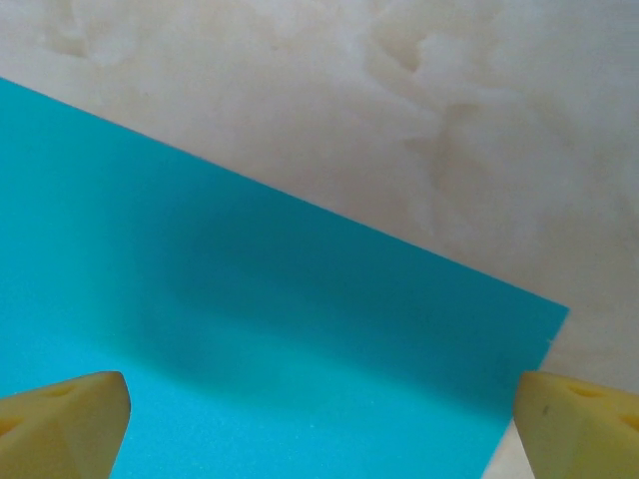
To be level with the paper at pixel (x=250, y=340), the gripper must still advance 0.018 metres.
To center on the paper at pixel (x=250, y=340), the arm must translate left.
